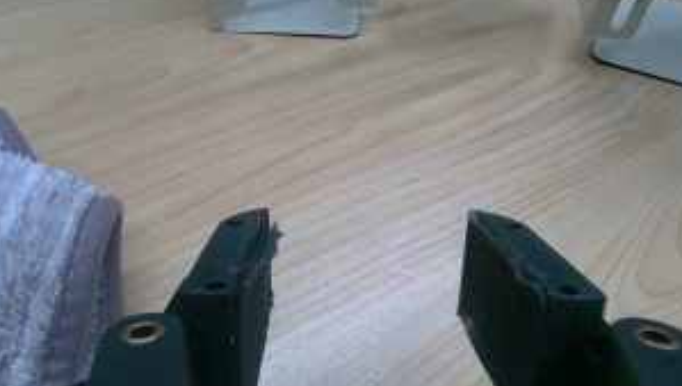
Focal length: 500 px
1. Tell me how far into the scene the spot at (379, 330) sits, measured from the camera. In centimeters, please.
15.1
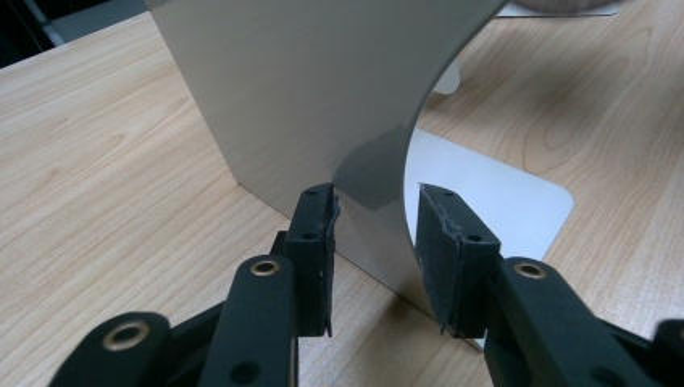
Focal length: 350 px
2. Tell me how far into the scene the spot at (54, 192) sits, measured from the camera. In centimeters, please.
19.9
